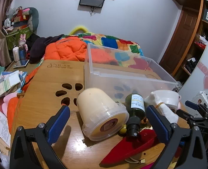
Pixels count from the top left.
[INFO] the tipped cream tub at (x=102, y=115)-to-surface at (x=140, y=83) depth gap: 2.9 in
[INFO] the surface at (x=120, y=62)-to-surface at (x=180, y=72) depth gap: 34.4 in
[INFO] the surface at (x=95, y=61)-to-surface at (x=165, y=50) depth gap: 63.9 in
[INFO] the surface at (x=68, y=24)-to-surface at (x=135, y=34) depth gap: 14.7 in
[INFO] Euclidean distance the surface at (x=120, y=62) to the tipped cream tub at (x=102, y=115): 9.7 in
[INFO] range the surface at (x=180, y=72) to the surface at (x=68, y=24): 86.3 in
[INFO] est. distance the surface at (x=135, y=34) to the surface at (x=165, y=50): 40.9 in
